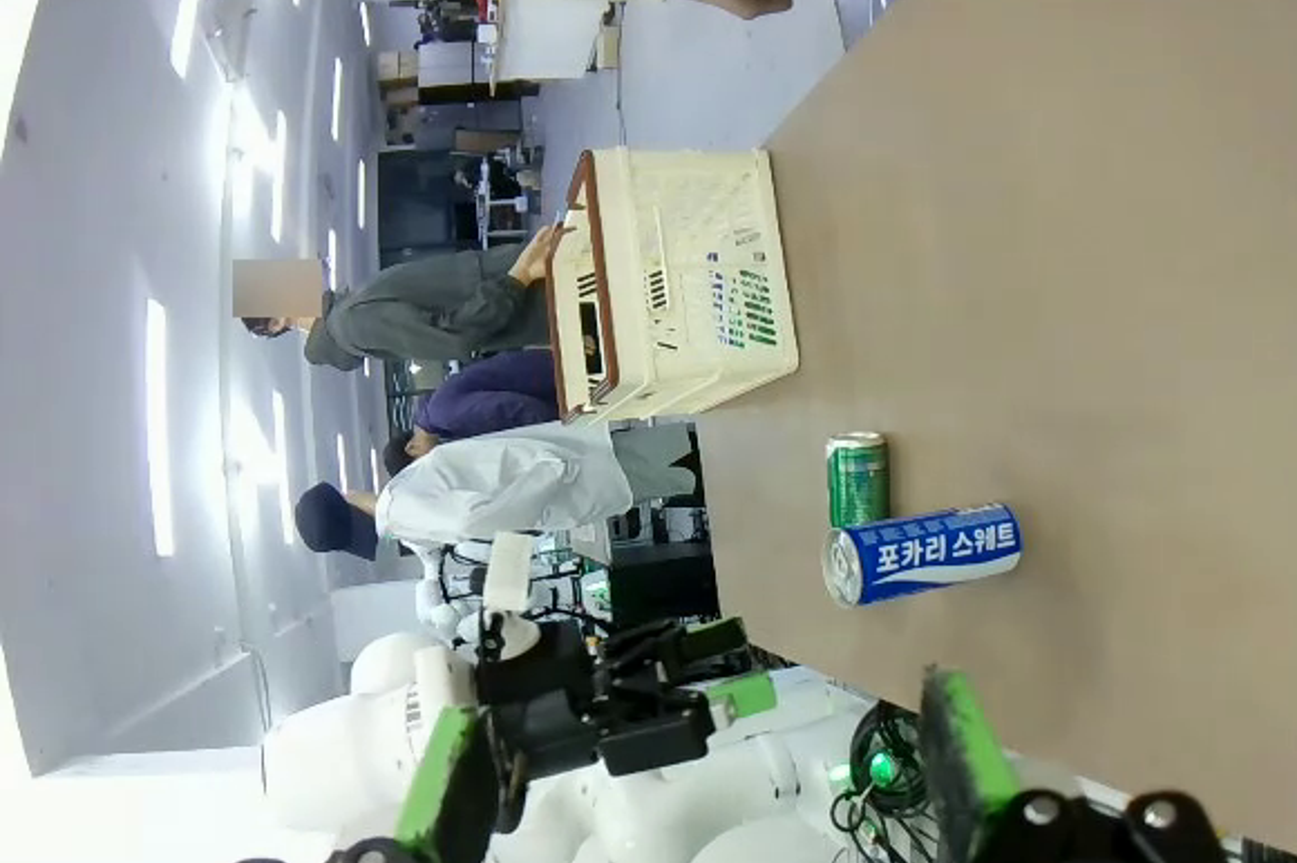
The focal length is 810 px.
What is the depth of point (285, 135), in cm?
441.1
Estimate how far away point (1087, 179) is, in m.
0.42
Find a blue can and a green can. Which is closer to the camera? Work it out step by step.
Blue can: pixel (924, 551), depth ~ 50.4 cm
Green can: pixel (859, 479), depth ~ 66.9 cm
Compare the depths: 50.4 < 66.9
Answer: blue can
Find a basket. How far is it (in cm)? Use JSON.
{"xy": [671, 276], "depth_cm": 79.2}
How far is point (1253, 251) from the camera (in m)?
0.32
